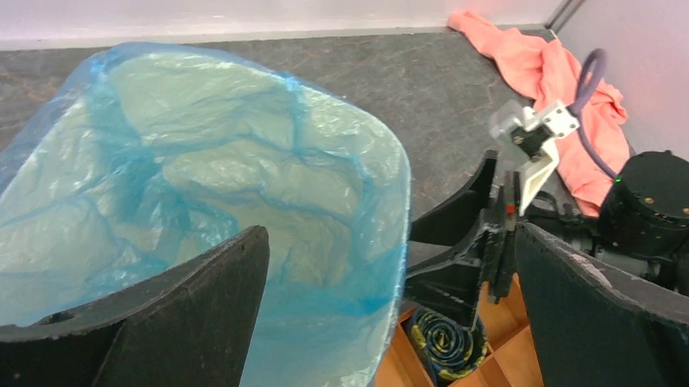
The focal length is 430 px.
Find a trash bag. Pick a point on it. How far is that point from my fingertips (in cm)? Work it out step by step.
Where the fingertips would meet: at (390, 234), depth ≈ 14.9 cm
Trash bag: at (184, 147), depth ≈ 27.1 cm
Ahead = object depth − fingertip depth = 27.1 − 14.9 = 12.2 cm
Right of the fingertips ≈ -13.3 cm
Down from the fingertips ≈ -4.0 cm
Straight-line distance = √(ahead² + right² + down²) = √(12.2² + (-13.3)² + (-4.0)²) = 18.5 cm
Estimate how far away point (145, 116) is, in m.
0.257
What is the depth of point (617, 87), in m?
0.876
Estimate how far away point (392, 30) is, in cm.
76.1
